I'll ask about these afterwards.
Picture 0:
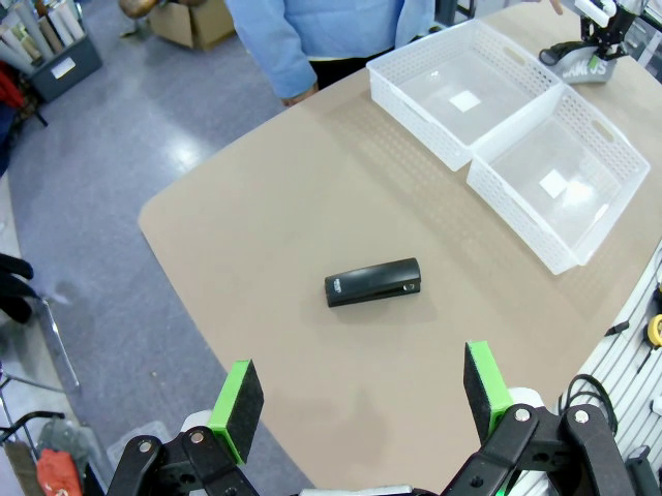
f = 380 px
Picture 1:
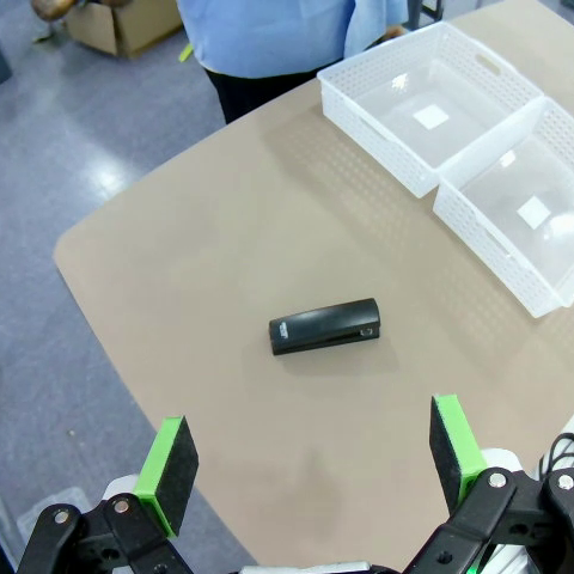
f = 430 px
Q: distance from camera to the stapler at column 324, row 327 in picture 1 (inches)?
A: Approximately 17.1 inches.
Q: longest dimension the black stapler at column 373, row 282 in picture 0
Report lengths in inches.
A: Approximately 4.5 inches.
